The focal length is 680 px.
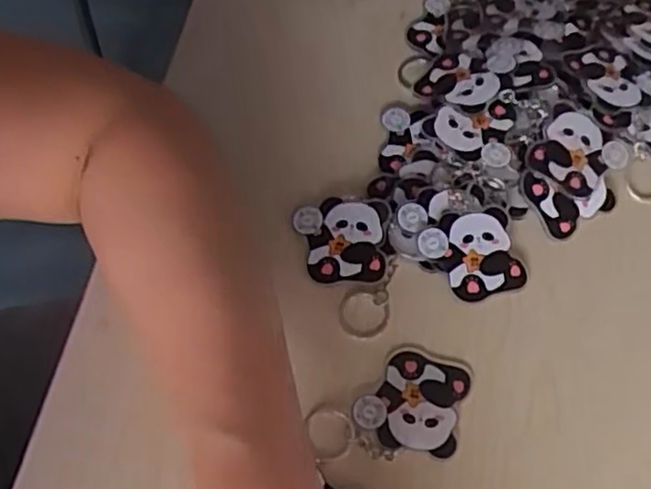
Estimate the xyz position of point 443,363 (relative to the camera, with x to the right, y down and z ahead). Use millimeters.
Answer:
(58, 58, 328)

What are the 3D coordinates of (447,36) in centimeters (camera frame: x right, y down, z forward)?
(7.3, -12.4, 40.5)

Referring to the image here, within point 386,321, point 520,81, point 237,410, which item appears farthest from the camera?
point 520,81

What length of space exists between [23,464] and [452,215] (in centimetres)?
23.4

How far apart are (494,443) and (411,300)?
8.0 cm

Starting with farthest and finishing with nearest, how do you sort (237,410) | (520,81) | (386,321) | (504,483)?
(520,81), (386,321), (504,483), (237,410)

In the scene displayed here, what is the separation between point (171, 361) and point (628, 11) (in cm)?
33.1

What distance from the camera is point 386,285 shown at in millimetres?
345

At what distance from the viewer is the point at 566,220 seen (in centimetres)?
35.8

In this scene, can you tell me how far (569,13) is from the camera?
1.304 feet

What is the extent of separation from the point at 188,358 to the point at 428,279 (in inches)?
5.57

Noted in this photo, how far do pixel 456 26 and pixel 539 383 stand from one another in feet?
0.72

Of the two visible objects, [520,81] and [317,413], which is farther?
[520,81]

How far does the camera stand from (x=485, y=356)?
329 millimetres

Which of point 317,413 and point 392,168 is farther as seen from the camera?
point 392,168

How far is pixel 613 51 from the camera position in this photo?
0.39 m

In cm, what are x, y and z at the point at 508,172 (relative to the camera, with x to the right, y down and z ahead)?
(9.8, -3.9, 36.1)

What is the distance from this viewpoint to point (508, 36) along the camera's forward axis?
0.39m

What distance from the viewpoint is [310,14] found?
0.43 m

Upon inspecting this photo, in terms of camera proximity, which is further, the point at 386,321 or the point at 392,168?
the point at 392,168

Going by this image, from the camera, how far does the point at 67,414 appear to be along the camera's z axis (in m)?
0.30

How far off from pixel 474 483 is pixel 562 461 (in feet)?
0.14

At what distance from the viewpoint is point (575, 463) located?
0.999 feet
